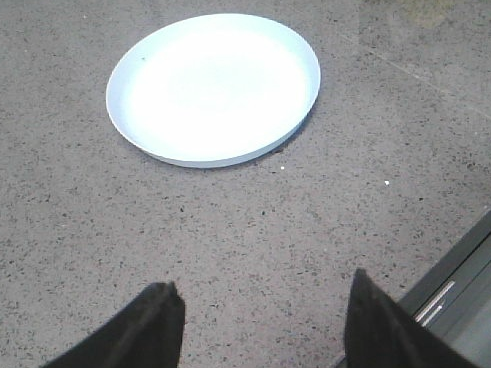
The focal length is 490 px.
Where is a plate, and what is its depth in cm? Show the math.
Location: (214, 90)
Opposite edges: (107, 91), (318, 91)
Span in the image = 318 - 107 = 211 px
Real span ≈ 18.0 cm
Depth = focal length * real span / span in the image = 490 * 18.0 / 211 = 41.8 cm
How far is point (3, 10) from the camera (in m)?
0.541
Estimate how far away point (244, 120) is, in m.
0.411
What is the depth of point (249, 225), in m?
0.355
